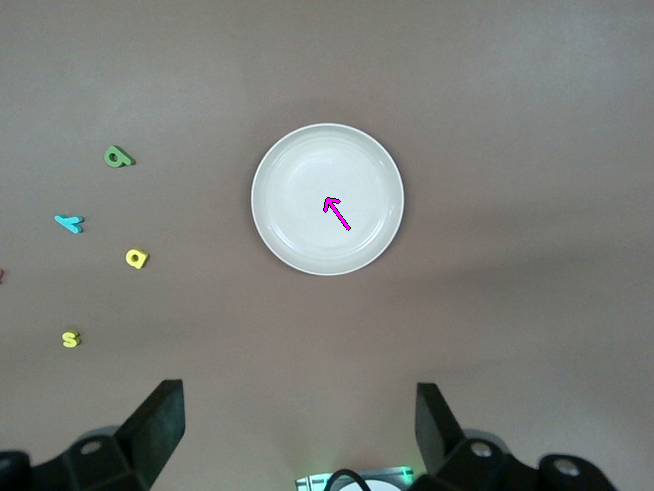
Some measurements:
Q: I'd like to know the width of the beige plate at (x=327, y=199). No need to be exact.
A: Roughly 20cm
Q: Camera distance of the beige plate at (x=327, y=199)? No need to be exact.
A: Roughly 53cm
